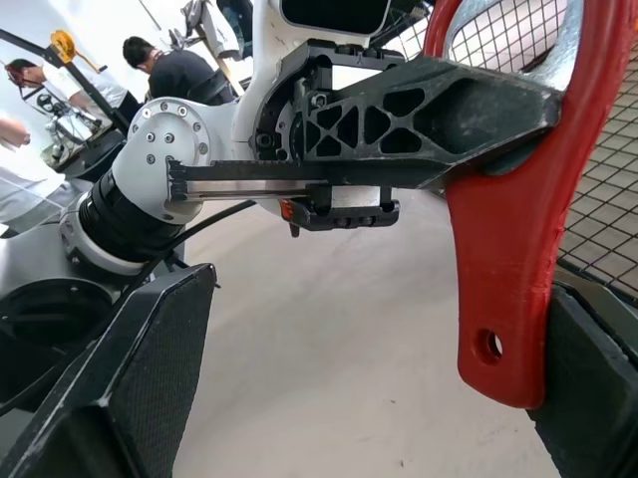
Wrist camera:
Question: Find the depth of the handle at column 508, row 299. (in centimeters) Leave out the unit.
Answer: 7.0

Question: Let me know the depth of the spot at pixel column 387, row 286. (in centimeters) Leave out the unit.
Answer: 24.1

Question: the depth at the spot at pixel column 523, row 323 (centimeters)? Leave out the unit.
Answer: 6.9

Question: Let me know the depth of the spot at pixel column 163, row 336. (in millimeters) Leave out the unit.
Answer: 70

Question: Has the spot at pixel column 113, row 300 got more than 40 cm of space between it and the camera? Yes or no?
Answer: No

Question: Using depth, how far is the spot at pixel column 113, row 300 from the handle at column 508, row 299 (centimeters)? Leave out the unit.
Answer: 26.1

